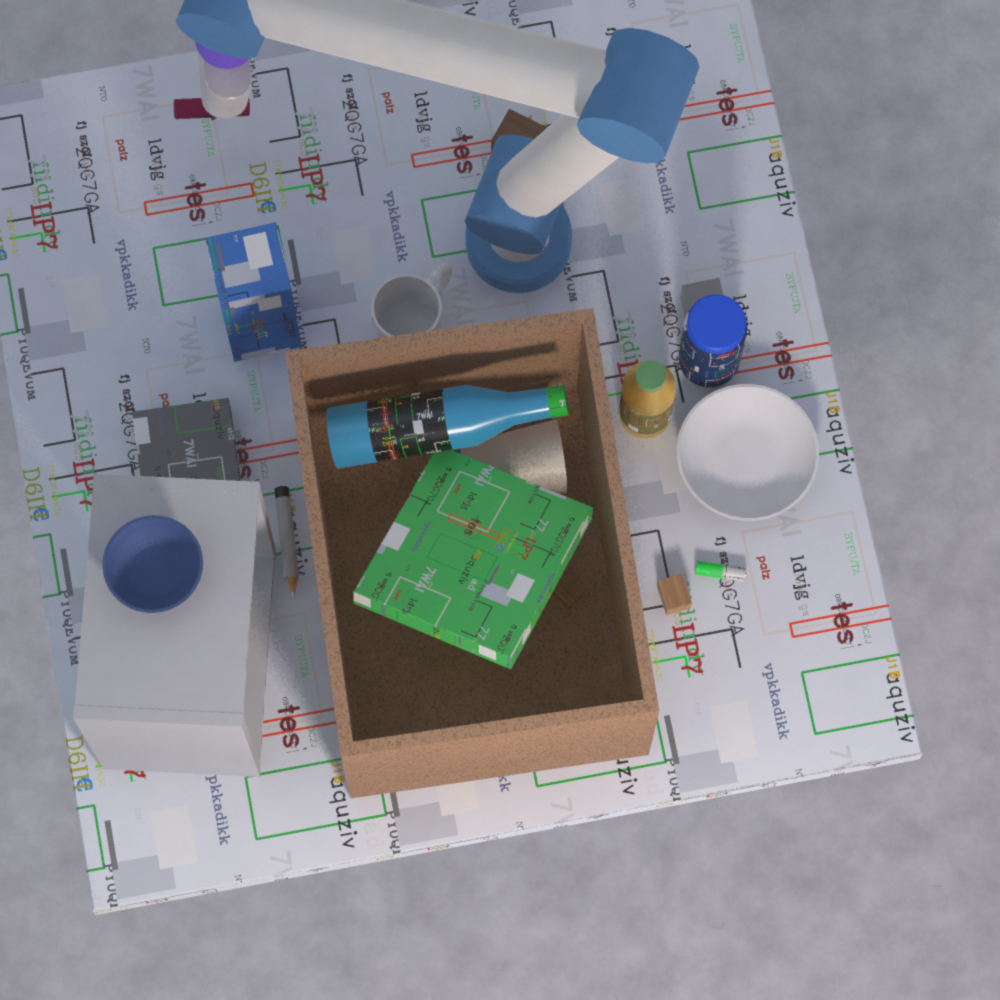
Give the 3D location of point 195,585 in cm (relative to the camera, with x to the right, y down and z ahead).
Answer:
(-28.1, 7.9, 312.8)

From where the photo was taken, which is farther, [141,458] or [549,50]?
[141,458]

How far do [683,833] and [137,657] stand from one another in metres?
1.102

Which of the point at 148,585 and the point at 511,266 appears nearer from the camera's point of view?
the point at 148,585

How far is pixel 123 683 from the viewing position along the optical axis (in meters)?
3.134

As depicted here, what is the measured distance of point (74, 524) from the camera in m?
3.436

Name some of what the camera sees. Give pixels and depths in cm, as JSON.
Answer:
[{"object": "block", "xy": [674, 594], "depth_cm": 339.2}, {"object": "battery", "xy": [720, 571], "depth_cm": 341.0}]

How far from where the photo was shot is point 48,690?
4.102 meters

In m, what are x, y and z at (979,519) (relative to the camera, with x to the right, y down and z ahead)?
(0.589, 0.024, 4.161)

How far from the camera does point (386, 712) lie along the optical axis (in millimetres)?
3383

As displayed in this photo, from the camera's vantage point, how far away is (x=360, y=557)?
3.424 m

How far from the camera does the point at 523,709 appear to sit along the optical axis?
3384 mm

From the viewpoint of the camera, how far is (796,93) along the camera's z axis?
4.307 meters

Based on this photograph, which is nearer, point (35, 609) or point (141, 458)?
point (141, 458)

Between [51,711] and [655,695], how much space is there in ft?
3.798

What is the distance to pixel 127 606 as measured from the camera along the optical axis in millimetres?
3122

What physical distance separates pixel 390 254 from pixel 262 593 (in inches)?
15.18

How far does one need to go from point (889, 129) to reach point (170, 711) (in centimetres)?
156.3
